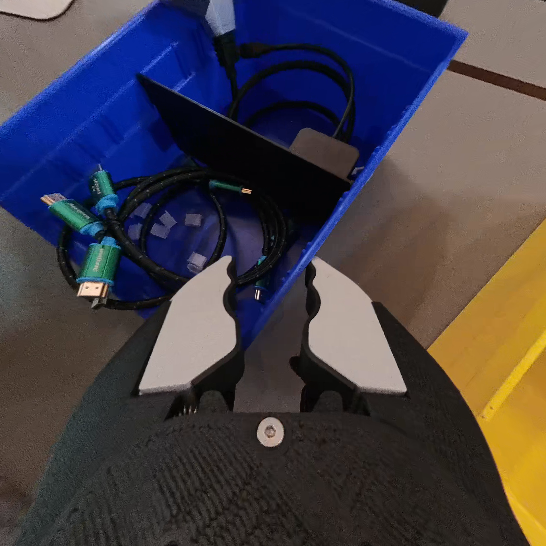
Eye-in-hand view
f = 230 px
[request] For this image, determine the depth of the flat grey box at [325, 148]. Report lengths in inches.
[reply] about 8.0 inches
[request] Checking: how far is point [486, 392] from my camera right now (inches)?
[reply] about 4.3 inches
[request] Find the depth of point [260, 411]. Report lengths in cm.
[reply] about 19.6 centimeters
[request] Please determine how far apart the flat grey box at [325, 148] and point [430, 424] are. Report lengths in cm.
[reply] about 20.9 centimeters
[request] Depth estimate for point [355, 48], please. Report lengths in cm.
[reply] about 19.3 centimeters
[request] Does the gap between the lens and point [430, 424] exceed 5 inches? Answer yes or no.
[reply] no
